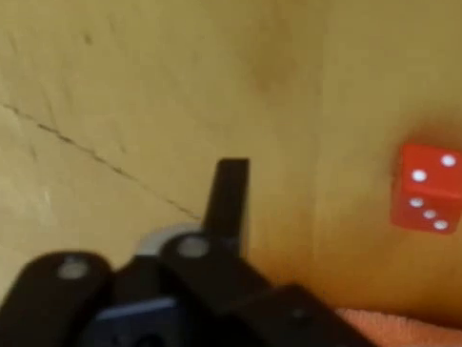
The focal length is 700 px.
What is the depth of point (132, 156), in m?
0.187
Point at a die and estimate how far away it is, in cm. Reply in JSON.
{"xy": [429, 189], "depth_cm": 16.6}
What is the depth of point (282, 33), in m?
0.152
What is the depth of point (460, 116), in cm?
16.3
